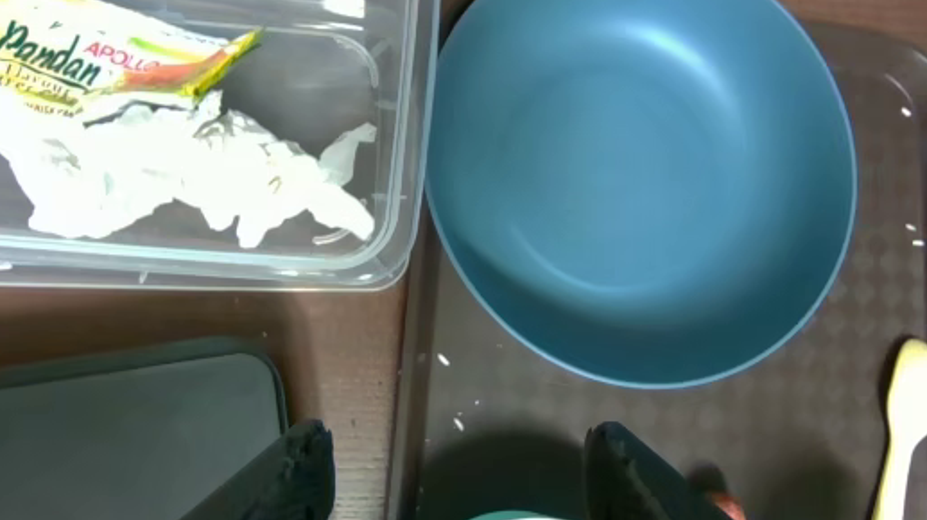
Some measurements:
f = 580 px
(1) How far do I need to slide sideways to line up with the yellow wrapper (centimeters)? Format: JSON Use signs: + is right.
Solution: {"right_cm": -17.0}
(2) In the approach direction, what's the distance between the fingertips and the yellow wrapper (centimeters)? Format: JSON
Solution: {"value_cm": 19.6}
